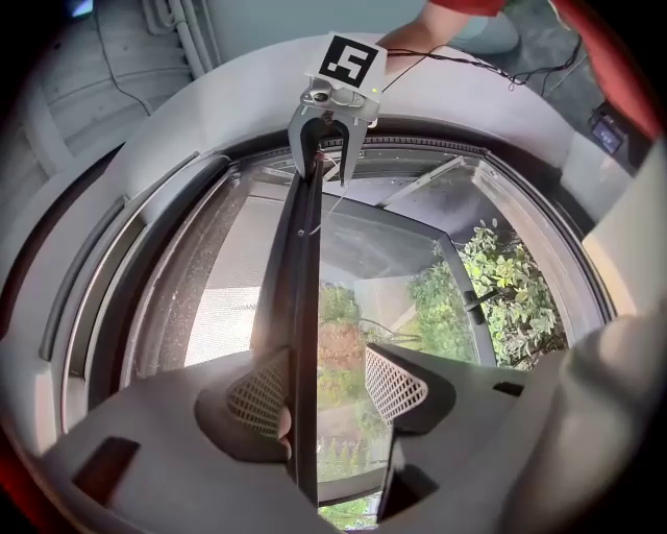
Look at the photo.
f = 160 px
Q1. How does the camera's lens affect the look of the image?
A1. The wide-angle lens bends straight lines into curves and leaves the corners dark.

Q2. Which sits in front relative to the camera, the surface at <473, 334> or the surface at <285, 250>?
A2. the surface at <285, 250>

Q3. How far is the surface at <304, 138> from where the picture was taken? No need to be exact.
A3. 18 centimetres

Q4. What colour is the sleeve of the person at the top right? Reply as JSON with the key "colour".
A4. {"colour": "red"}

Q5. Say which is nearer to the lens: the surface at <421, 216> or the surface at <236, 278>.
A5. the surface at <236, 278>

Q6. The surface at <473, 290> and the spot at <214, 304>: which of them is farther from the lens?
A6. the surface at <473, 290>

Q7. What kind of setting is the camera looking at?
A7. An indoor window area

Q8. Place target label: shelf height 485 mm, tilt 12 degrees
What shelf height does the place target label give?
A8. The label gives a shelf height of 485 mm.

